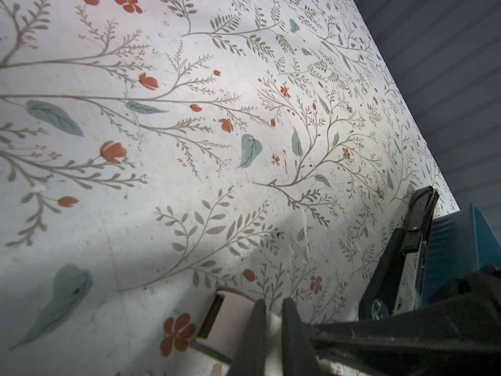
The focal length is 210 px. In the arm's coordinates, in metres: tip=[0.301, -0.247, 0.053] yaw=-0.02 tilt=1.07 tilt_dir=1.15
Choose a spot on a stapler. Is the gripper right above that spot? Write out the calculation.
Stapler: pixel (229, 324)
Going straight down, the gripper lands at: (230, 312)
Gap right in the picture ≈ -0.011 m
Gap up in the picture ≈ -0.004 m
Picture right, in the arm's axes = (cos(yaw), sin(yaw)) = (cos(-0.02), sin(-0.02)) = (1.000, -0.020)
Picture up, in the arm's axes = (-sin(yaw), cos(yaw)) = (0.020, 1.000)
Move = gap right × picture right + gap up × picture up = -0.011 × (1.000, -0.020) + (-0.004) × (0.020, 1.000) = (-0.011, -0.004) m
New position = tip + move = (0.301, -0.247) + (-0.011, -0.004) = (0.290, -0.251) m
Distance to move = √((-0.011)² + (-0.004)²) = 0.012 m
Lined up (within 0.02 m)? 0.012 < 0.02, so yes
